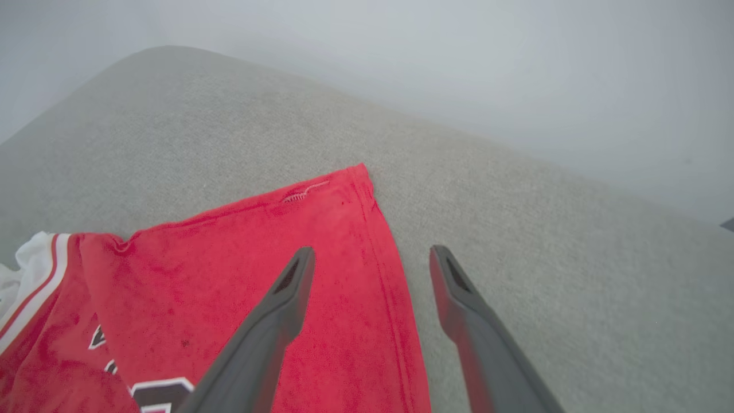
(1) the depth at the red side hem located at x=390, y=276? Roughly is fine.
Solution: Roughly 23 centimetres
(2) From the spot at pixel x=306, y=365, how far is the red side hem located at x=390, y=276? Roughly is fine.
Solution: Roughly 9 centimetres
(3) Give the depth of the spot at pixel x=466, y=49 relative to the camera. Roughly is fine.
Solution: Roughly 38 centimetres
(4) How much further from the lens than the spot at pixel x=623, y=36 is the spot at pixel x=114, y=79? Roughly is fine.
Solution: Roughly 13 centimetres
